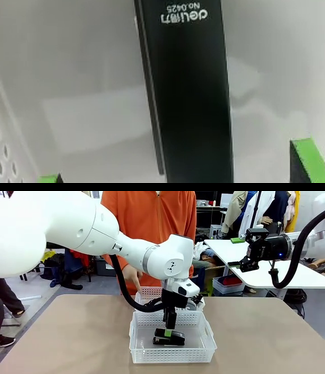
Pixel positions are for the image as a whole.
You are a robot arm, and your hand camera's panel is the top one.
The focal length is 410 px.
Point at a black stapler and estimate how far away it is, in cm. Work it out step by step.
Location: (183, 99)
Opposite edges: (148, 95), (228, 84)
Apparent span = sqrt((228 - 148)^2 + (95 - 84)^2) = 81 px
True span: about 3.0 cm
Distance = focal length * true span / apparent span = 410 * 3.0 / 81 = 15.2 cm
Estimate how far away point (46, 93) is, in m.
0.190
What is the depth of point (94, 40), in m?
0.181
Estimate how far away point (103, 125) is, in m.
0.202
